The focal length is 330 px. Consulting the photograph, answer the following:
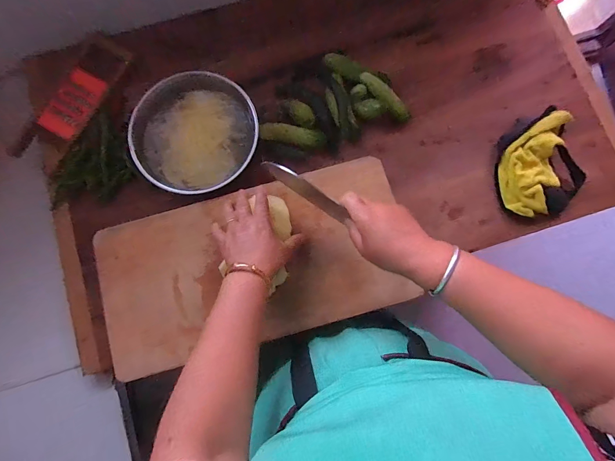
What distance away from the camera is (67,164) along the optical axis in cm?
57.8

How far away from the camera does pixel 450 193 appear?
594 mm

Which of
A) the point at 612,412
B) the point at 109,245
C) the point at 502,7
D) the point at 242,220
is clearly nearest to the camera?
the point at 612,412

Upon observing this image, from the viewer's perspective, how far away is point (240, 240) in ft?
1.432

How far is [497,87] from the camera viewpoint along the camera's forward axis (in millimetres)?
616

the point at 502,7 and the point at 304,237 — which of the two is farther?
the point at 502,7

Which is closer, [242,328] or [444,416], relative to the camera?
[444,416]

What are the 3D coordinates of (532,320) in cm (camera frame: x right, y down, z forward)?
(20.1, 8.0, 29.6)

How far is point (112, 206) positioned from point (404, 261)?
0.513m

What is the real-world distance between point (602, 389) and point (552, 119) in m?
0.471

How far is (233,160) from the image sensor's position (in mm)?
560

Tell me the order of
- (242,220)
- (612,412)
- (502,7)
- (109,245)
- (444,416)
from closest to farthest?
(444,416) → (612,412) → (242,220) → (109,245) → (502,7)

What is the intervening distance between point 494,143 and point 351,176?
28.9 centimetres

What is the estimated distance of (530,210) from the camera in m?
0.569

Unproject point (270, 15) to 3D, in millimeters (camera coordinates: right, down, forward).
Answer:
(-73, -424, 654)

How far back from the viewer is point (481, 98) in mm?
612

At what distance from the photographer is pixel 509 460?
0.605 feet

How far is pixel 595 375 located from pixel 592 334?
1.24 inches

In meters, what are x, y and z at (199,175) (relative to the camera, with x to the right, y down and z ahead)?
(-0.183, -0.093, 0.559)

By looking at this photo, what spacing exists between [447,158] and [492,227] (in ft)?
0.484

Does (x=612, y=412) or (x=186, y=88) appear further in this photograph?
(x=186, y=88)

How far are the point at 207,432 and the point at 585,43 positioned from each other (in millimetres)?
1963

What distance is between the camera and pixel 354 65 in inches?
23.49
